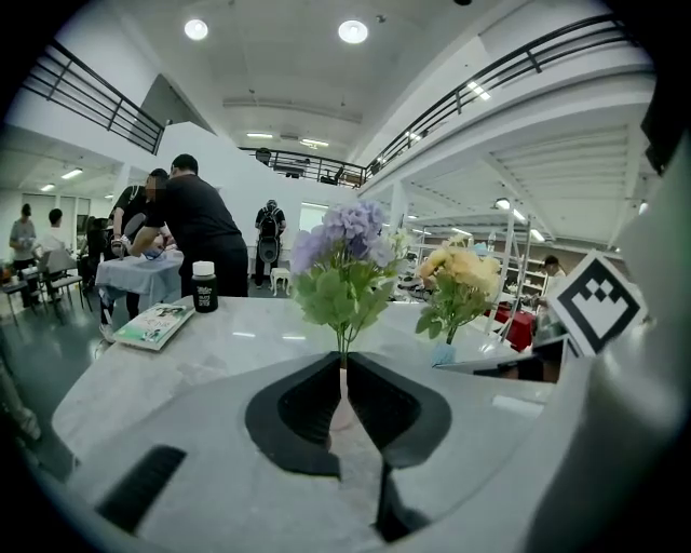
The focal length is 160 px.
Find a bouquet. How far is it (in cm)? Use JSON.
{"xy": [341, 264], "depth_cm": 15.6}
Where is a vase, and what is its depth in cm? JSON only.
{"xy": [343, 415], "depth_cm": 20.6}
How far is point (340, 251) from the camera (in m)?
0.151
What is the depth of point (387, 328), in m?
0.531
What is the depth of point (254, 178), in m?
2.937
